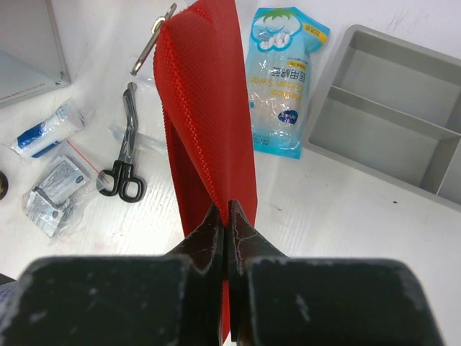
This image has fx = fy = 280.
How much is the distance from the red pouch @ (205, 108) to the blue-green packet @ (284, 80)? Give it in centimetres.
About 24.2 cm
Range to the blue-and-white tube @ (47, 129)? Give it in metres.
About 0.335 m
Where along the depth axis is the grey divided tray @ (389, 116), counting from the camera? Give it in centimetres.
About 31.0 cm
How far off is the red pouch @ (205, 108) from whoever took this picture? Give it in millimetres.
About 103 mm
